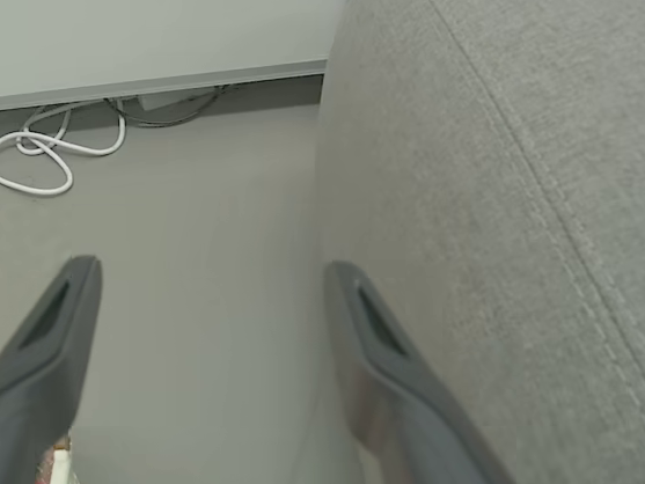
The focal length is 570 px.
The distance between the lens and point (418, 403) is eight centimetres.
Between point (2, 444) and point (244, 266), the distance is fifty-four centimetres.
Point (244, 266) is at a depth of sixty centimetres.
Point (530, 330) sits eighteen centimetres from the camera.
